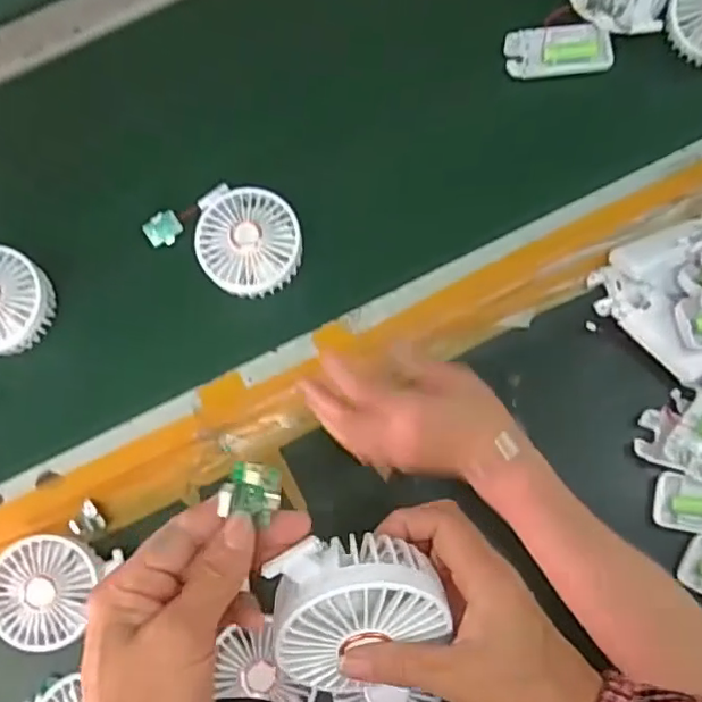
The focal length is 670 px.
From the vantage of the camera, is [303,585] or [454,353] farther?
[454,353]

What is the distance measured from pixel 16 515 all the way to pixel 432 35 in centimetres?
56.9

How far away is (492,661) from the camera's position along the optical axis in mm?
299

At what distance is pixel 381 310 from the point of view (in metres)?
0.596

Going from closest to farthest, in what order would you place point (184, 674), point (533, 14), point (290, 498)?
1. point (184, 674)
2. point (290, 498)
3. point (533, 14)

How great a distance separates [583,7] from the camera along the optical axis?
62.4cm

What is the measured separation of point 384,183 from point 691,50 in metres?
0.293

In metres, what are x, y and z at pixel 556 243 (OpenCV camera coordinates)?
(0.179, -0.092, 0.595)

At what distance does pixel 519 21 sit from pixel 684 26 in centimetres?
14.2

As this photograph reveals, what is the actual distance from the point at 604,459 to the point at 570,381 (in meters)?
0.075

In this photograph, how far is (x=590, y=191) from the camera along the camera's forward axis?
0.627 metres

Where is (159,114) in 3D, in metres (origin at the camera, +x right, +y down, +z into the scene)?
(-0.177, -0.216, 0.655)

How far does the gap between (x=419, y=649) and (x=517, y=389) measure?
329mm

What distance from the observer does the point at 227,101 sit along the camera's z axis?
670 mm

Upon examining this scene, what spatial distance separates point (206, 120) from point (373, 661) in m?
0.531

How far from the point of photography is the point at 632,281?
0.590 metres

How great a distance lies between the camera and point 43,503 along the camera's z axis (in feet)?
1.854

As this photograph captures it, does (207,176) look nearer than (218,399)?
No

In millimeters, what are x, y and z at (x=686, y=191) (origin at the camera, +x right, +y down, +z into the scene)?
(302, -141, 616)

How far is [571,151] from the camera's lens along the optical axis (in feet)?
2.090

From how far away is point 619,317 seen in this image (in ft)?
1.929

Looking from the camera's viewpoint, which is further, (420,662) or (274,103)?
(274,103)

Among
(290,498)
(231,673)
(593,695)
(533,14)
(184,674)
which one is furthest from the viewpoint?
(533,14)
